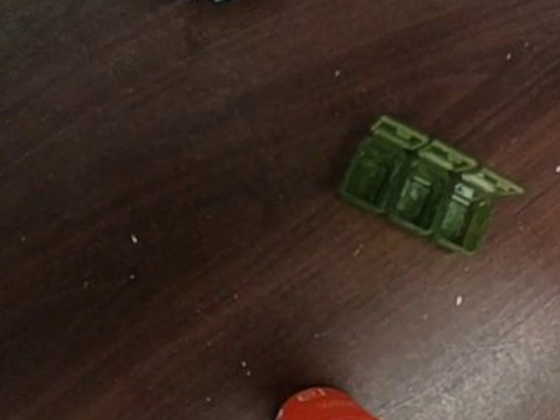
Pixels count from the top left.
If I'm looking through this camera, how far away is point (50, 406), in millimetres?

256 millimetres.

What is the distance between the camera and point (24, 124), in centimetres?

29.0 centimetres.

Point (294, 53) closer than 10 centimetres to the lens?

No.

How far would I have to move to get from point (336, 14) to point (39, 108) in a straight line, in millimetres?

206 millimetres.

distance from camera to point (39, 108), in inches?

11.5 inches.

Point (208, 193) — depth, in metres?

0.287 metres.

